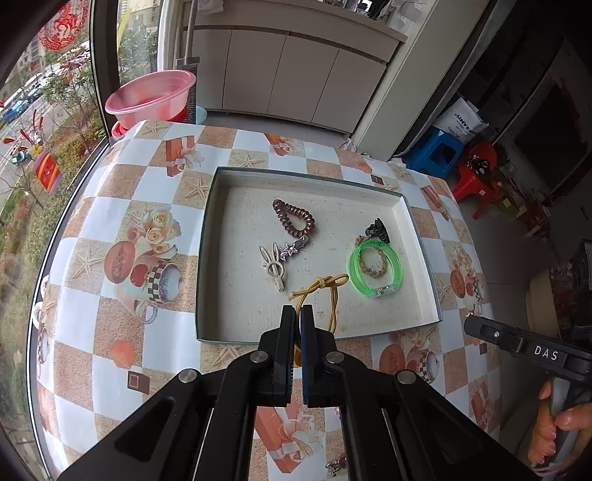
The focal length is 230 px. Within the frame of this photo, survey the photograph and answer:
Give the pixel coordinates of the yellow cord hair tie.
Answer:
[326, 292]

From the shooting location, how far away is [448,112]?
1.018m

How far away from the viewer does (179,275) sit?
22.4 centimetres

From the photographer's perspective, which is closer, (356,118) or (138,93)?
(138,93)

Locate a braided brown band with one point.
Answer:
(372, 263)

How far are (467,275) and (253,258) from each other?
37.8cm

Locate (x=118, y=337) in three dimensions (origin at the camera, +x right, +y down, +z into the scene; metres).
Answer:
(-0.183, 0.086, 0.167)

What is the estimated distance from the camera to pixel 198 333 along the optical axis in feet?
0.577

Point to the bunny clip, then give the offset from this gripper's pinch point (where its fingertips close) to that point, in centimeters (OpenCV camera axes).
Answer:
(274, 266), offset (-2.6, -2.0, 11.7)

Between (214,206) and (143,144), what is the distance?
19.2 centimetres

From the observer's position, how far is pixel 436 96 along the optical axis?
0.892m

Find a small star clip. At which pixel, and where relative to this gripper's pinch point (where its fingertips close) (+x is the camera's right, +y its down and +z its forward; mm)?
(292, 248), offset (-6, -40, 130)

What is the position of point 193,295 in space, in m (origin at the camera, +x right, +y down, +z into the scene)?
(-0.110, 0.044, 0.219)

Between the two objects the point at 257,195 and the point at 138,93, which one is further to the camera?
the point at 138,93

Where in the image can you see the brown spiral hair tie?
(294, 220)

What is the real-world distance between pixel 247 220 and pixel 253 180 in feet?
0.192

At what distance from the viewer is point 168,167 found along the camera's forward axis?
27.7 cm

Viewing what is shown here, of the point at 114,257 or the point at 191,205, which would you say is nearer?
the point at 114,257

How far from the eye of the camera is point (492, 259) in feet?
4.468

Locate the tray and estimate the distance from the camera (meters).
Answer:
[207, 259], 0.232 meters

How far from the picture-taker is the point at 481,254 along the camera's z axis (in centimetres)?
132.4

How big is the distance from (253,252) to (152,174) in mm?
192

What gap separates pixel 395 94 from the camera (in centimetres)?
94.3
